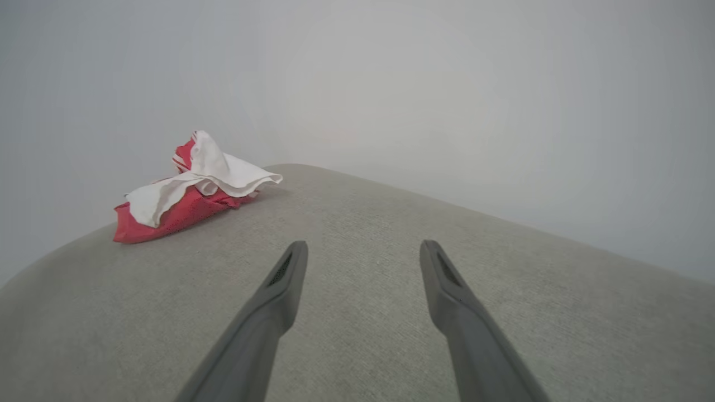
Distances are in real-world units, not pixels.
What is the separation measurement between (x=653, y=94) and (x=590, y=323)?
0.306 meters

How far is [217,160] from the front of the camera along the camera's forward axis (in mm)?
376

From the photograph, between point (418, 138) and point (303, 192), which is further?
point (418, 138)

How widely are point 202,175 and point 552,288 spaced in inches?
15.91

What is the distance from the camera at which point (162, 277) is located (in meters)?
0.280

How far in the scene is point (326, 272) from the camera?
26.2 cm

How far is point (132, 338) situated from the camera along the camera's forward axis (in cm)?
22.3

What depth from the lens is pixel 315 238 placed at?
312 millimetres

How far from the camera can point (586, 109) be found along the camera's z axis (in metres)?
0.362

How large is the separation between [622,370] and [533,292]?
7.4 cm

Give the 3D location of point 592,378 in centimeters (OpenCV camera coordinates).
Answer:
(15.1, 11.4, 16.8)

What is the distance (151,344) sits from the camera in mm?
216

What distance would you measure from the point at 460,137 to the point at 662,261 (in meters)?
0.342

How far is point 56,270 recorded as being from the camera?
314 mm

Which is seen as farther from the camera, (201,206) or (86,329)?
(201,206)

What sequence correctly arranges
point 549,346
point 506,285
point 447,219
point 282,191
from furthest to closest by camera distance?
point 282,191, point 447,219, point 506,285, point 549,346

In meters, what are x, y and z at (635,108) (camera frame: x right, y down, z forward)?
(0.351, -0.115, 0.329)

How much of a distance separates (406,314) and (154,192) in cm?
32.8

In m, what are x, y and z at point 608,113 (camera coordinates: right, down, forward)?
(0.332, -0.115, 0.349)

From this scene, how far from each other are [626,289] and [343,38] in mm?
566

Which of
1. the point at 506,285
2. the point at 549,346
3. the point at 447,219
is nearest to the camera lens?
the point at 549,346

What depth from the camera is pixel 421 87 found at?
491 millimetres

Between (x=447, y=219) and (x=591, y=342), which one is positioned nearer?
(x=591, y=342)
